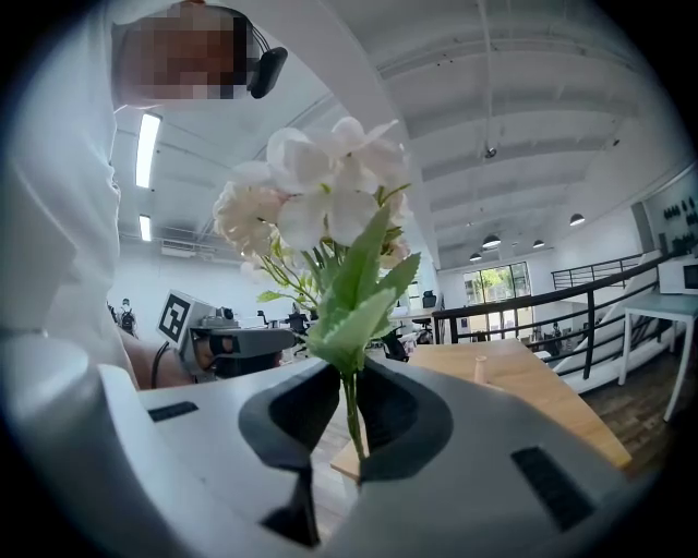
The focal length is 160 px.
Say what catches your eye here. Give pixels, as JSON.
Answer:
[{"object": "thin green stems", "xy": [350, 410]}]

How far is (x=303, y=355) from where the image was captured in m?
3.650

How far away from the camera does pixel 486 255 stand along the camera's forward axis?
573.7cm

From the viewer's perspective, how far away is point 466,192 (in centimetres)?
375.6

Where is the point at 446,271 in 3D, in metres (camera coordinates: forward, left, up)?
(6.769, -4.357, 0.219)

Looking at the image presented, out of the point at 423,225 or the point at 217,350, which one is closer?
the point at 217,350

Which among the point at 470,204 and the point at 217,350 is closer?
the point at 217,350

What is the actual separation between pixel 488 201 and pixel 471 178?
1.579m

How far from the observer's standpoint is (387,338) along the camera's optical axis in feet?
7.041

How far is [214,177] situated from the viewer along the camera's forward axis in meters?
2.098

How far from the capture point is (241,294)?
512.8 cm

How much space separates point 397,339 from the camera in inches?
81.20

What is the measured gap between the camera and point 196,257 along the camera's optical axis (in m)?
4.076

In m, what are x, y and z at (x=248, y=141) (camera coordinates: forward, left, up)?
(1.682, 1.410, 1.890)

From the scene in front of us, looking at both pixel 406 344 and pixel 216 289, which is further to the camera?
pixel 216 289

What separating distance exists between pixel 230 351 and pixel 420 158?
392.2cm

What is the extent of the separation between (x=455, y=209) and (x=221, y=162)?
239.16 inches

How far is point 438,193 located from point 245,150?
4.470 meters
